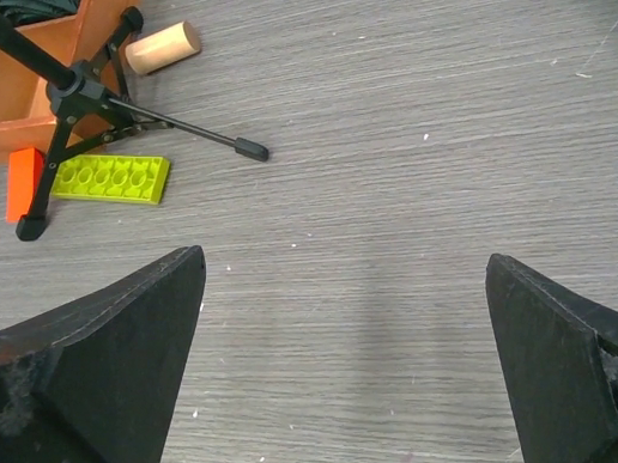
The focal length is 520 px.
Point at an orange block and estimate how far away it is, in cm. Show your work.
Location: (25, 158)
Edges: (22, 215), (27, 148)
Size in the image = sqrt((27 - 22)**2 + (215 - 148)**2) = 67 px
True size ~ 5.1 cm
Distance from the camera = focal length * true size / size in the image = 520 * 5.1 / 67 = 39.6 cm
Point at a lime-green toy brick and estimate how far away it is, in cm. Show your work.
Location: (96, 176)
Edges: (109, 199), (111, 155)
Size in the image = sqrt((111 - 109)**2 + (199 - 155)**2) = 44 px
True size ~ 3.3 cm
Distance from the camera = focal length * true size / size in the image = 520 * 3.3 / 44 = 39.0 cm
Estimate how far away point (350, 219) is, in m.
0.312
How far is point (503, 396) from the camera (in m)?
0.255
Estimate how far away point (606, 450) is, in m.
0.081
